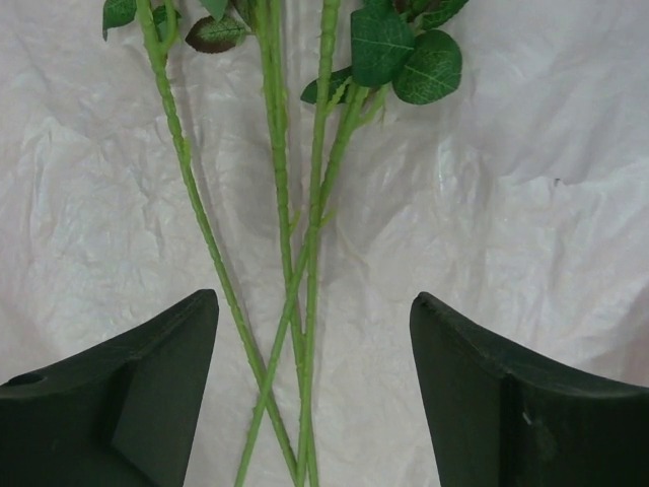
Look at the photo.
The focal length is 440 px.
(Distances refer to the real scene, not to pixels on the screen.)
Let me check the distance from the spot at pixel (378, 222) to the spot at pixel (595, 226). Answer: About 4.3 inches.
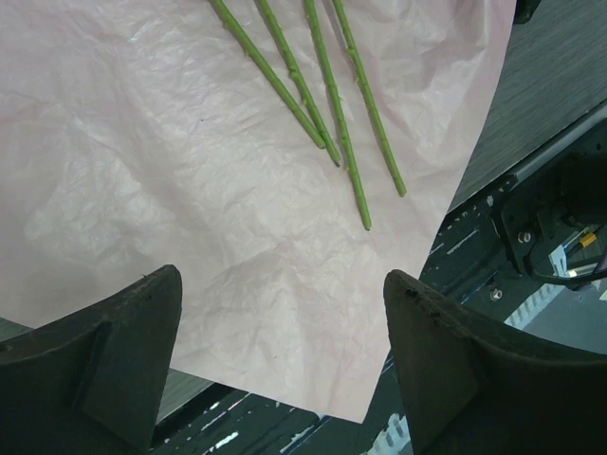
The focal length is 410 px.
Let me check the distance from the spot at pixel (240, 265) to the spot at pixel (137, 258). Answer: About 2.3 inches.
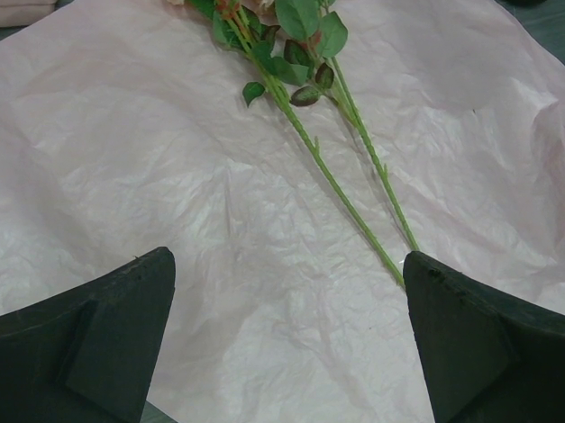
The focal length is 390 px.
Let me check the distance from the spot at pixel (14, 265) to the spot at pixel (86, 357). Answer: About 8.4 inches.
